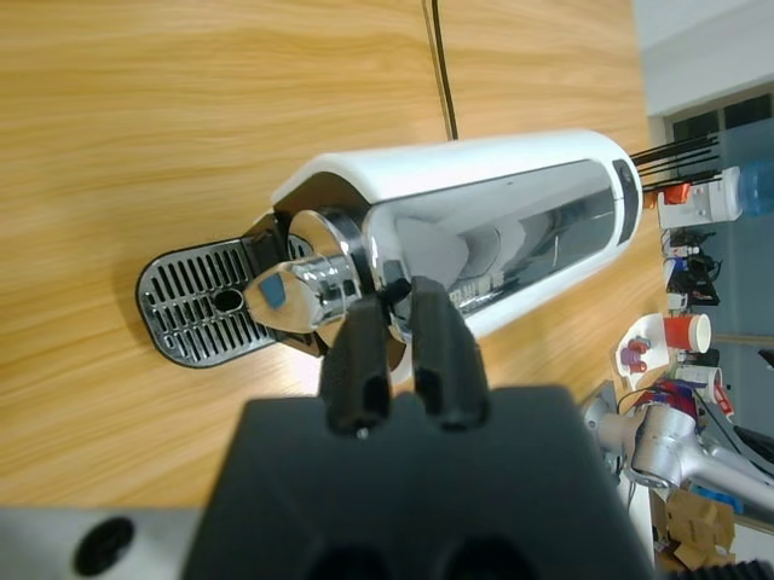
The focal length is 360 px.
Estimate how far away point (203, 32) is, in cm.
26.3
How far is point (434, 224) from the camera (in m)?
0.14
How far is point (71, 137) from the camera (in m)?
0.22
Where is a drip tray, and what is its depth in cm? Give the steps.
Location: (191, 307)
Endpoints: (183, 249), (219, 363)
Span in pixels = √((219 - 183)² + (363 - 249)²) = 120 px
Real span ≈ 8.3 cm
Distance from the camera = focal length · real span / span in pixels = 360 · 8.3 / 120 = 24.9 cm
